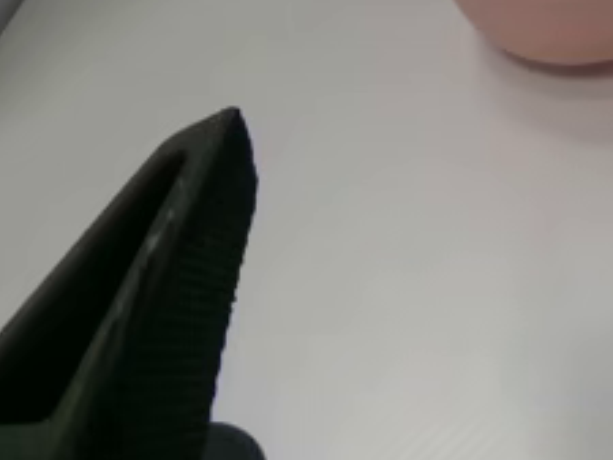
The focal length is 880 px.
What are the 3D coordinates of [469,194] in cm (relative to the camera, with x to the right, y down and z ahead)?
(7.2, -1.5, 38.5)

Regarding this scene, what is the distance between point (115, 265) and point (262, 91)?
1.307 ft

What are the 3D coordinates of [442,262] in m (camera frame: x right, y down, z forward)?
(0.057, 0.014, 0.362)

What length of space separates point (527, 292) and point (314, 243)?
0.325ft

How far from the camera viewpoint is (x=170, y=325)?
95 millimetres

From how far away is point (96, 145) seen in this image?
491 mm

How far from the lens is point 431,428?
311 millimetres

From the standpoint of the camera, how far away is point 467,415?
12.19 inches

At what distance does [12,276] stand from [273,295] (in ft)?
0.422

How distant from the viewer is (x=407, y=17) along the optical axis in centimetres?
49.8

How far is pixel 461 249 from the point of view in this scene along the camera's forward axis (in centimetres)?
36.4

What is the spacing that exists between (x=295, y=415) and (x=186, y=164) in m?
0.240

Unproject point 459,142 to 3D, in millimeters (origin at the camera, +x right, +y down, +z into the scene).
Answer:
(72, -41, 411)

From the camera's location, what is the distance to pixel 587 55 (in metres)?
0.391

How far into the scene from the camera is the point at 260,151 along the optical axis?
0.449m

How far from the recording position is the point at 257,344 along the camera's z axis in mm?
362
